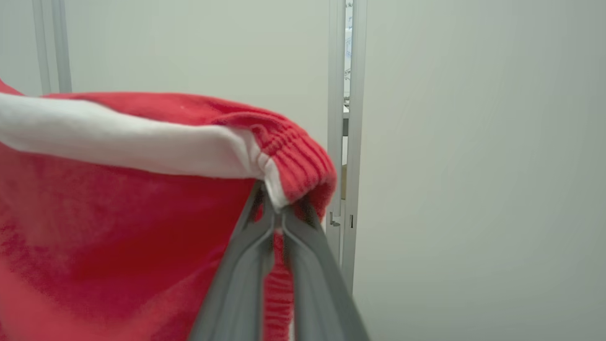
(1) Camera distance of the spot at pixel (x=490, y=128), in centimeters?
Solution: about 70 cm
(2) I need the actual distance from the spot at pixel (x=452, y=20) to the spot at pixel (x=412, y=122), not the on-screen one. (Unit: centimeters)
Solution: about 23 cm
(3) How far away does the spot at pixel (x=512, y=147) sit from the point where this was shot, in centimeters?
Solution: about 69 cm
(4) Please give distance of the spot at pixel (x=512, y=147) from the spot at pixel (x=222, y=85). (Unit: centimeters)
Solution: about 70 cm
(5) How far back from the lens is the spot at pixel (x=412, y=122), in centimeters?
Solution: about 74 cm
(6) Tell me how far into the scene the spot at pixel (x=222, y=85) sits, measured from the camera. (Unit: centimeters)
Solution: about 81 cm
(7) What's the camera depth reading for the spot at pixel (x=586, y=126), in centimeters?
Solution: about 65 cm
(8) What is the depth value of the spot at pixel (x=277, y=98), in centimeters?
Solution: about 79 cm
